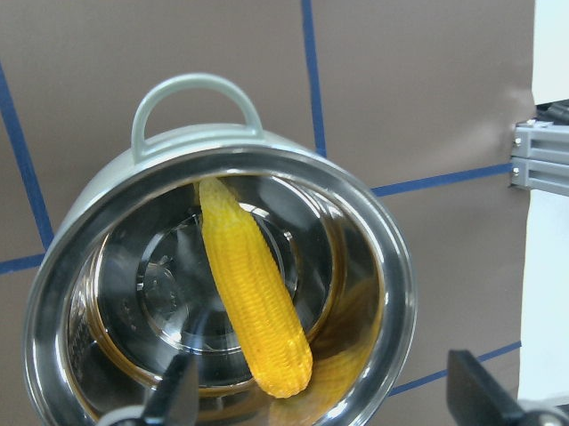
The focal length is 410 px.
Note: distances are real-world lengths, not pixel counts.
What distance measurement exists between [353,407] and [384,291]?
0.291ft

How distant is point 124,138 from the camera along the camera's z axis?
32.1cm

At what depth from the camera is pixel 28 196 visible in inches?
12.32

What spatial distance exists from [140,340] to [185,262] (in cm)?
7.0

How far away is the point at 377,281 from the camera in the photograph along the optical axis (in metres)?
0.28

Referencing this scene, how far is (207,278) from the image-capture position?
33.0cm

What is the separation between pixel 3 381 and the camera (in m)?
0.34

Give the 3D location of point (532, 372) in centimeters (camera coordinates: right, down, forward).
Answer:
(30.9, 19.8, 50.8)

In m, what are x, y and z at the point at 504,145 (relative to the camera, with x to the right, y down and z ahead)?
(0.222, -0.068, 0.414)

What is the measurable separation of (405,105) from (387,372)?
0.23 meters

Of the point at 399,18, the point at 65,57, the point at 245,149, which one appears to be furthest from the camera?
the point at 399,18

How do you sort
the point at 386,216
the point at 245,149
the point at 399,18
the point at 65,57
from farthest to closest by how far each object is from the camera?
the point at 399,18 → the point at 65,57 → the point at 386,216 → the point at 245,149

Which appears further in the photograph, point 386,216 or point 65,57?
point 65,57

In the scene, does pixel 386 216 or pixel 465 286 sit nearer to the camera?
pixel 386 216

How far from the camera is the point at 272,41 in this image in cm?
33.1

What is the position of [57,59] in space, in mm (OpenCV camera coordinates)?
(-163, -110, 295)

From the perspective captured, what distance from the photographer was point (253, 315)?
286 millimetres

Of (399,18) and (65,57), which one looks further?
(399,18)

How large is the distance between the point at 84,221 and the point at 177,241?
0.12 meters

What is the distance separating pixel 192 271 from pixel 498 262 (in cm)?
33.1

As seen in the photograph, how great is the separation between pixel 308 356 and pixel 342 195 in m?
0.14

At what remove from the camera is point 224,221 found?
0.27 m

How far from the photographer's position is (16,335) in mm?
337
